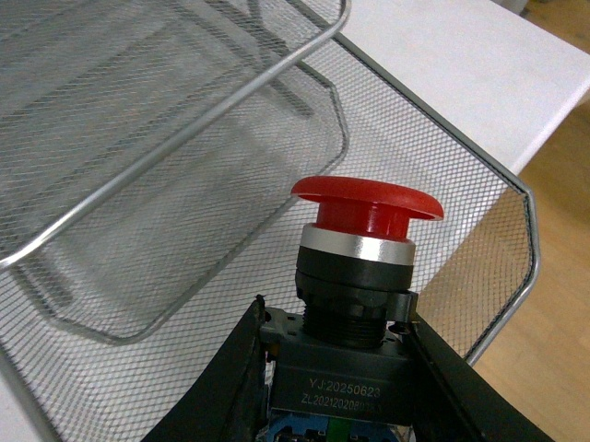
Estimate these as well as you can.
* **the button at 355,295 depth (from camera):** 8.1 cm.
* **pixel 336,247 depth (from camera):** 8.3 cm.
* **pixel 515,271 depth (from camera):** 19.5 cm.
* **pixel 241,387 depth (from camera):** 6.9 cm.
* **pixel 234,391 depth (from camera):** 6.8 cm.
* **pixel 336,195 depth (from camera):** 8.1 cm.
